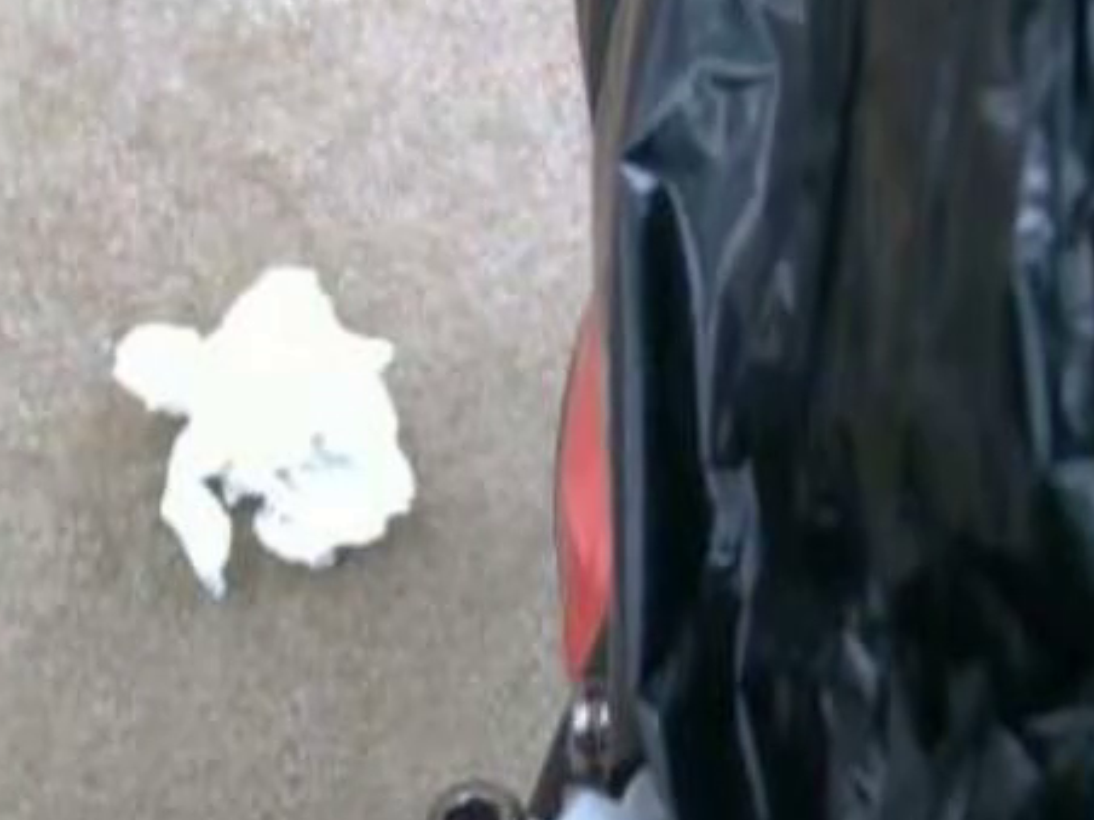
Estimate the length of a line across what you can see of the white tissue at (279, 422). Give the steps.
Physical size ≈ 7.0 cm
Edges: (167, 460), (387, 387)
Size in pixels = √((387 - 167)² + (460 - 387)²) = 232 px
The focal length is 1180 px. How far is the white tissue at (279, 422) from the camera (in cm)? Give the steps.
Distance = focal length · physical size / size in pixels = 1180 · 7.0 / 232 = 35.6 cm
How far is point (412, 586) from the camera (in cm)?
40.0
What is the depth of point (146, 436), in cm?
38.0
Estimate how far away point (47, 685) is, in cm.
34.1
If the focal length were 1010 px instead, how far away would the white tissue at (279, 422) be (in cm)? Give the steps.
Distance = focal length · physical size / size in pixels = 1010 · 7.0 / 232 = 30.5 cm
